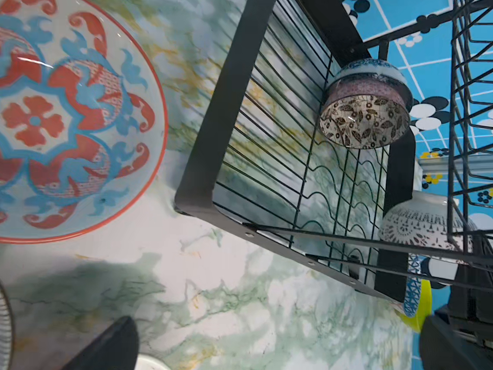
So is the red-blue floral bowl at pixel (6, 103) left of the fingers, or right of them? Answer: left
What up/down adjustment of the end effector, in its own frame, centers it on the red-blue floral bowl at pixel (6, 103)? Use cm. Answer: 4.2 up
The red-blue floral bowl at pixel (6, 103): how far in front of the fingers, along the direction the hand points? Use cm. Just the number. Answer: 10.8
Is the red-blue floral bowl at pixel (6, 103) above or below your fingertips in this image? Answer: above
